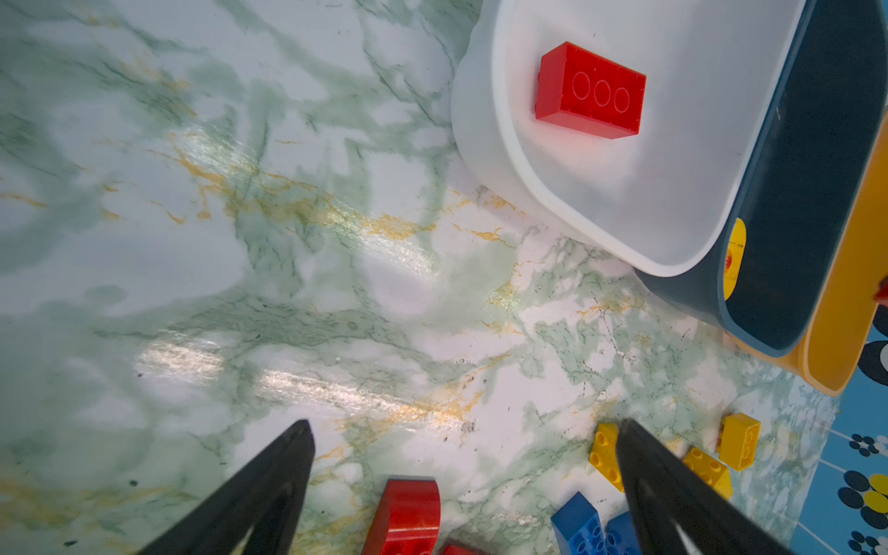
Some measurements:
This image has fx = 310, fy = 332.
Question: What's the vertical misalignment between the gripper heading and the blue brick at (575, 521), seen in the wrist cam?
Answer: Moving 18.9 cm down aligns it.

Question: Under 40 cm from my fingertips to the red lego brick at (590, 97)?
Answer: Yes.

Question: Work out how far the gripper fingertips are from the dark teal container at (797, 193).
Answer: About 36.4 cm from the dark teal container at (797, 193).

Question: How far past the fingertips, in the pointing direction, is the blue brick at (575, 521)?
Answer: 6.6 cm along the approach axis.

Question: From the wrist camera, does the blue brick at (575, 521) show up left or right of the gripper?
Answer: Easy: right.

